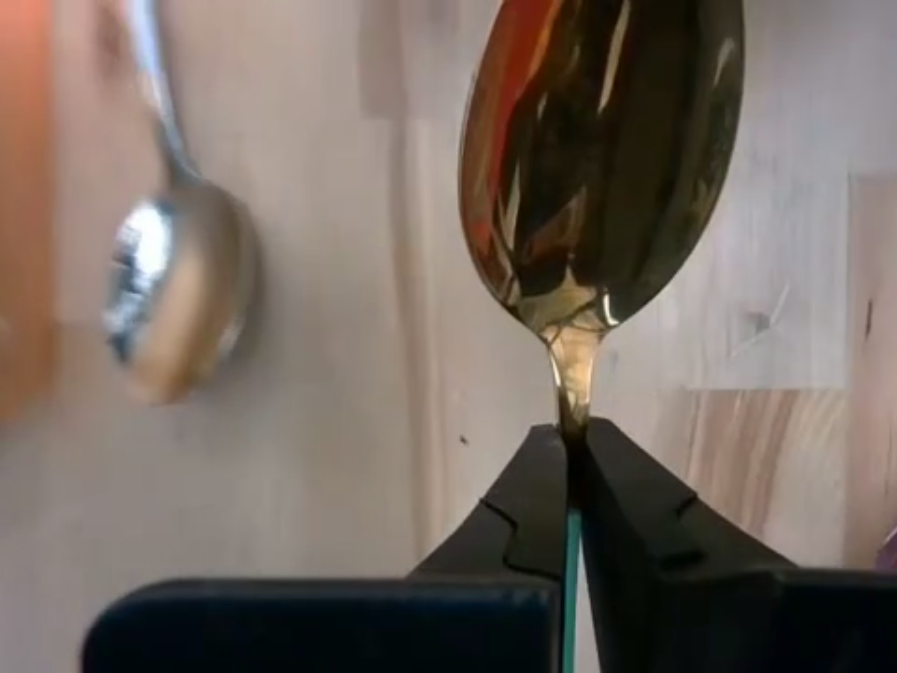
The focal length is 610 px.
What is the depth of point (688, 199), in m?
0.096
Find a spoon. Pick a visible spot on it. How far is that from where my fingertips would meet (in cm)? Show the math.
Where the fingertips would meet: pixel (562, 447), depth ~ 11.0 cm
Spoon: pixel (606, 96), depth ~ 8.9 cm
Forward = object depth - fingertip depth = 8.9 - 11.0 = -2.1 cm
Right of the fingertips ~ 0.5 cm
Down from the fingertips ~ -5.5 cm
Total distance = sqrt(forward**2 + right**2 + down**2) = sqrt((-2.1)**2 + 0.5**2 + (-5.5)**2) = 5.9 cm
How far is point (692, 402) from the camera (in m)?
0.138
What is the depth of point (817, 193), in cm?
13.4
